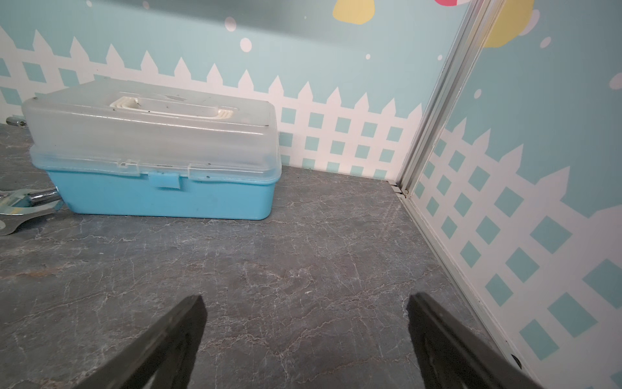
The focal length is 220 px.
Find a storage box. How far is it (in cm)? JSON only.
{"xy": [137, 149], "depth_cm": 25.0}
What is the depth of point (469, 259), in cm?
34.2
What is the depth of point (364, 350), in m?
0.21
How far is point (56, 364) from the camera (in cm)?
16.3
